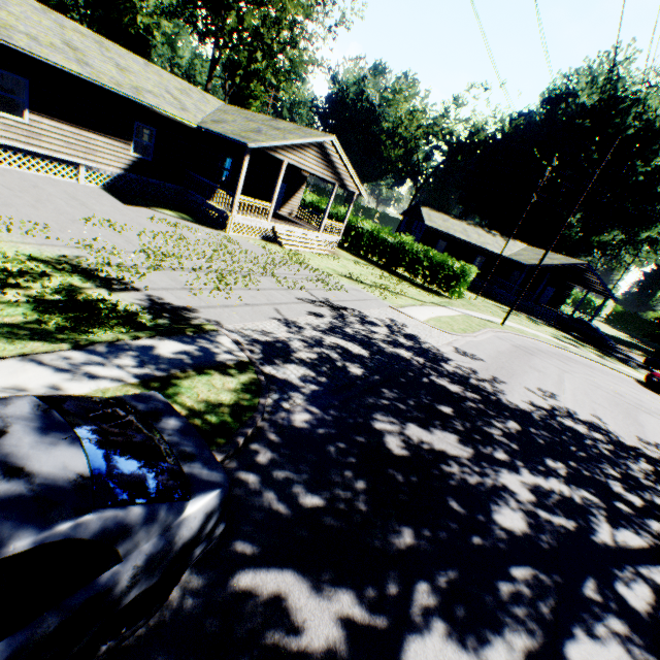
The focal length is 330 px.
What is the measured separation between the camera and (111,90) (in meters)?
14.1

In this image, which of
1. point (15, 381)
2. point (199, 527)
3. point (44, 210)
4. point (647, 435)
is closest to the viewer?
point (199, 527)

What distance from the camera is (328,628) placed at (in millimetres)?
3387

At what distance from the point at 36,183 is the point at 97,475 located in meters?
16.8

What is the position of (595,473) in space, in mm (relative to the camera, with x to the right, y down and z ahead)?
(6802, 3685, 8453)

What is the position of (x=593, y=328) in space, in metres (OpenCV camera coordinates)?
(24.50, -0.14, 30.69)

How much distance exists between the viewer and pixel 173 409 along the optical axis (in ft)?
12.1

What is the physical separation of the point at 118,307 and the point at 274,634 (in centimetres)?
684

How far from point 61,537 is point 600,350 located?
38415 mm

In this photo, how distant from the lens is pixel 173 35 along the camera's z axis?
64.0 meters

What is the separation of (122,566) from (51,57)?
18.3 m

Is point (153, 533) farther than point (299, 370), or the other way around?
point (299, 370)

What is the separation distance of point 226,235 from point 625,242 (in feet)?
249

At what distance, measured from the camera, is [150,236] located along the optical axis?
496 inches

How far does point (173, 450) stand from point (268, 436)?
7.84ft

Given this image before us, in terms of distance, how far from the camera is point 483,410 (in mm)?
9375

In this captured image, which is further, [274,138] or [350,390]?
[274,138]

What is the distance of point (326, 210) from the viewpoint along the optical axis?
2273 centimetres

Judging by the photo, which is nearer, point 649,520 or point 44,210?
point 649,520

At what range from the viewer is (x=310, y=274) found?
642 inches

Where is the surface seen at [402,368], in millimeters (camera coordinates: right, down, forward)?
(2193, 1166, 9953)

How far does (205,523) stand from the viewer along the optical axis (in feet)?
9.62

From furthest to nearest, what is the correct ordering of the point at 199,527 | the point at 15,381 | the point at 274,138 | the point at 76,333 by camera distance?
1. the point at 274,138
2. the point at 76,333
3. the point at 15,381
4. the point at 199,527
